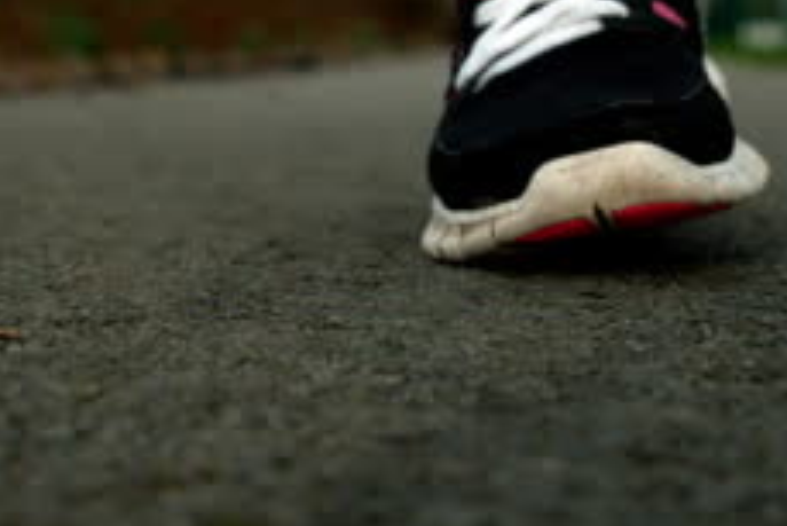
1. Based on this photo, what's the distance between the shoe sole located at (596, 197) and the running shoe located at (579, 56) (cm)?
approx 6 centimetres
